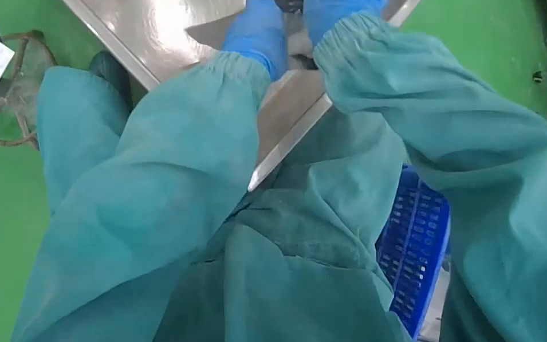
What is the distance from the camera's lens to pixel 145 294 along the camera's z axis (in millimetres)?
273

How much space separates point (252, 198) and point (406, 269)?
1.134 feet

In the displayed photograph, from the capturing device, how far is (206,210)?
1.071 feet

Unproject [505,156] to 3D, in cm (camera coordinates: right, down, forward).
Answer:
(18.3, -0.6, 23.3)

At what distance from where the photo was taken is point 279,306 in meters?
0.349

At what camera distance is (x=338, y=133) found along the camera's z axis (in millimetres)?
522

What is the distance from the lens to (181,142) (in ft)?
0.910

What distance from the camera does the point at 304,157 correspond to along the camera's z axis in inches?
21.34

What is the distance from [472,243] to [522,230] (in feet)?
0.129

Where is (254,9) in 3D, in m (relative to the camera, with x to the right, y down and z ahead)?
(-0.020, -0.183, 0.371)

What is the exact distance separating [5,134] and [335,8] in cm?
89.8

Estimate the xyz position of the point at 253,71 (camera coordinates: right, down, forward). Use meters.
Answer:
(-0.017, -0.089, 0.309)

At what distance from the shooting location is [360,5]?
0.896ft

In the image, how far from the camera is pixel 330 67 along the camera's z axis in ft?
0.916

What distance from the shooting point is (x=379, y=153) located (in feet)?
1.657
